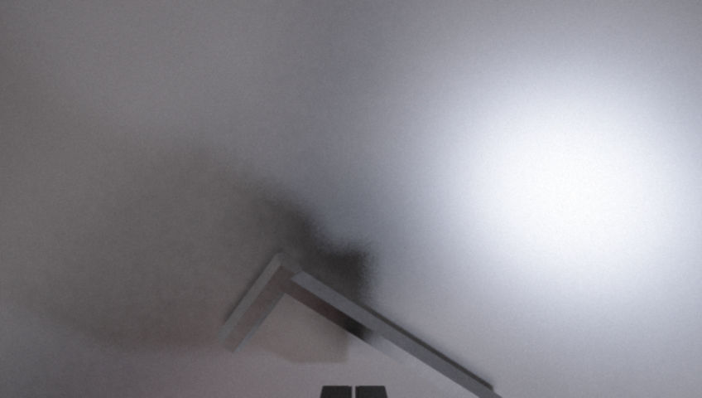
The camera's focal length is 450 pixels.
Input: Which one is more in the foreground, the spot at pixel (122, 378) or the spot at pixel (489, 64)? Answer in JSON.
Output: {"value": "spot at pixel (489, 64)"}
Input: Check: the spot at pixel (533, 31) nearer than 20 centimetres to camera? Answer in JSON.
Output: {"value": true}
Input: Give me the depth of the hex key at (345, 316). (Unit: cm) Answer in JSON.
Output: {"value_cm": 13.3}
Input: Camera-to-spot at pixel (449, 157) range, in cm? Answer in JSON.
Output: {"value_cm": 12.5}
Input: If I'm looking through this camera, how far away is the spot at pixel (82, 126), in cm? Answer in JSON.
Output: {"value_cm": 12.3}
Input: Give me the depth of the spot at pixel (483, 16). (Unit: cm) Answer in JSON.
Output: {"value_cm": 11.4}
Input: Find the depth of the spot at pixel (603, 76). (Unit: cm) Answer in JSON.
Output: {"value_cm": 11.8}
